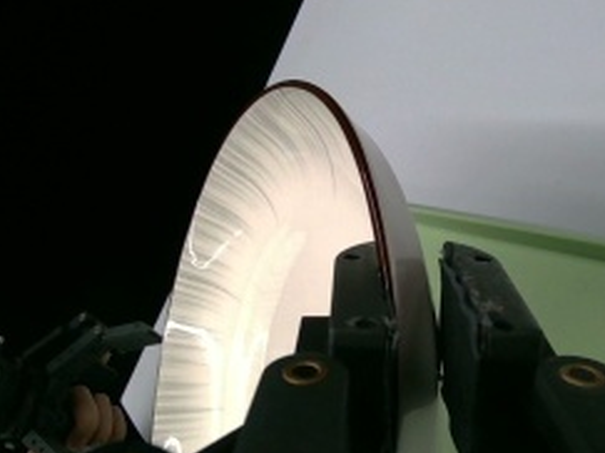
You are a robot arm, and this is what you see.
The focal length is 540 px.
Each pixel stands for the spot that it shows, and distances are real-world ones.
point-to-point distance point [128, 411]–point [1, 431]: 19.0 cm
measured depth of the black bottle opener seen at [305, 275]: Can't see any black bottle opener
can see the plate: Yes
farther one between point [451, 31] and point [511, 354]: Point [451, 31]
